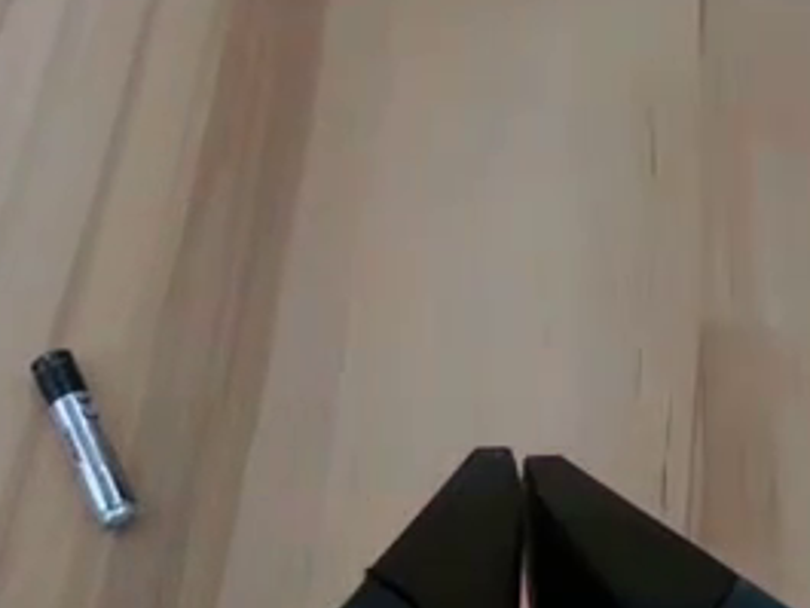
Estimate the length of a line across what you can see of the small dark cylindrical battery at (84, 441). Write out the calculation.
Real size ≈ 4.3 cm
Edges: (48, 356), (121, 525)
Size in pixels = sqrt((121 - 48)^2 + (525 - 356)^2) = 184 px
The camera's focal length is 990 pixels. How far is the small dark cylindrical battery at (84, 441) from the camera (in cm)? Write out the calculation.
Depth = focal length * real size / size in pixels = 990 * 4.3 / 184 = 23.1 cm
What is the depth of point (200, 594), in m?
0.223
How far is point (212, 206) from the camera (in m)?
0.259
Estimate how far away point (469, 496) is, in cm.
9.2
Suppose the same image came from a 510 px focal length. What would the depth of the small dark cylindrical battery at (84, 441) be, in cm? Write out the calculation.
Depth = focal length * real size / size in pixels = 510 * 4.3 / 184 = 11.9 cm
